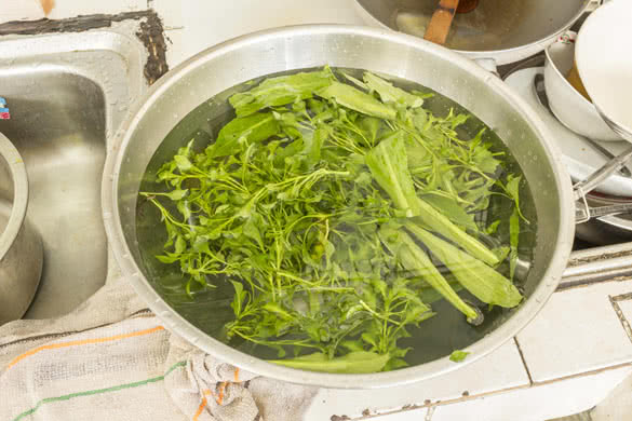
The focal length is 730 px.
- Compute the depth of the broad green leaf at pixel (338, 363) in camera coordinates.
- 635 millimeters
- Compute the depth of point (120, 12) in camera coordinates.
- 968 millimeters
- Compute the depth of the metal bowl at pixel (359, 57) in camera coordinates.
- 793 millimeters
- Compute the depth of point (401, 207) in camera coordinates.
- 695 millimeters
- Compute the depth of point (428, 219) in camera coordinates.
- 708 millimeters
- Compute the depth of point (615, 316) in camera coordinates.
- 762 millimeters
